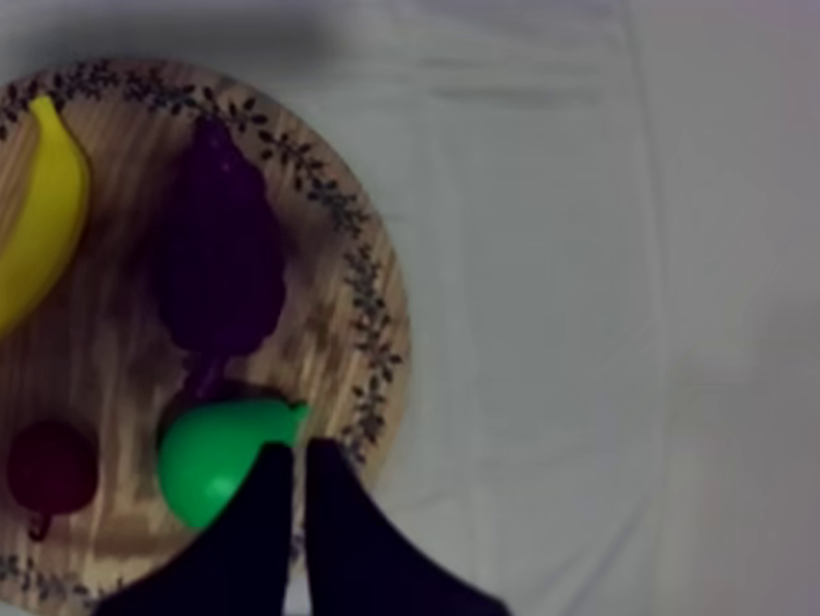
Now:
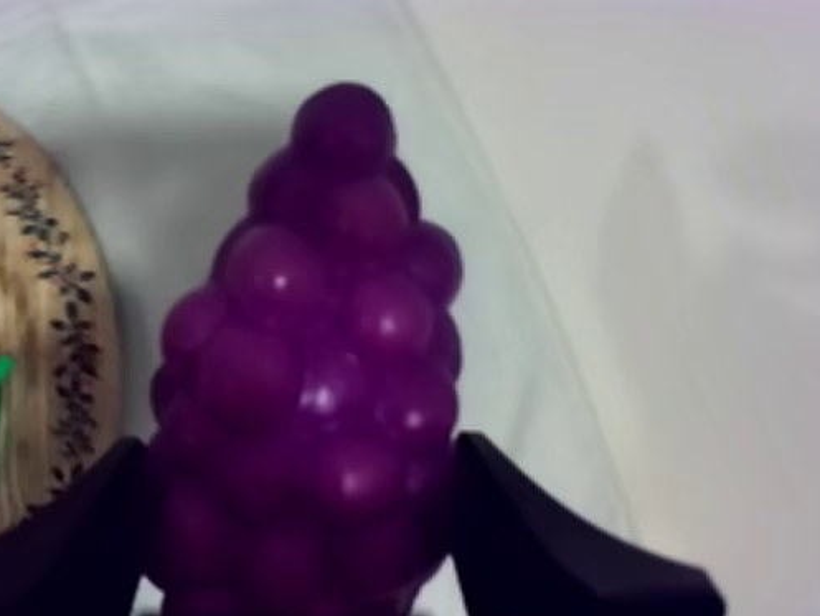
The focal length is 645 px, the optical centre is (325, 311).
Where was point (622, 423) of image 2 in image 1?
[677, 560]
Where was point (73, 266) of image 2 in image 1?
[386, 347]
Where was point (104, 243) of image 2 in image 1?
[412, 335]
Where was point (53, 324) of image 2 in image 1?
[354, 390]
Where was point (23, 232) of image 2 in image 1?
[354, 302]
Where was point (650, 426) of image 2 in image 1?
[696, 569]
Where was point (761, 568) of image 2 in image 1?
out of view
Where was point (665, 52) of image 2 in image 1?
out of view
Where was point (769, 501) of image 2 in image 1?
out of view
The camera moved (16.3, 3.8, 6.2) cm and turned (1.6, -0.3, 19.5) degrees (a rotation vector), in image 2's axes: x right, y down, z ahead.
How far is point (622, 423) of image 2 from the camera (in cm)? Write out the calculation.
In image 1: (677, 560)
Lens distortion: too large to triangulate
Depth ≈ 40.0 cm
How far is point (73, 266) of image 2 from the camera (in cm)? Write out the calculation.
In image 1: (386, 347)
Lens distortion: too large to triangulate
Depth ≈ 29.2 cm
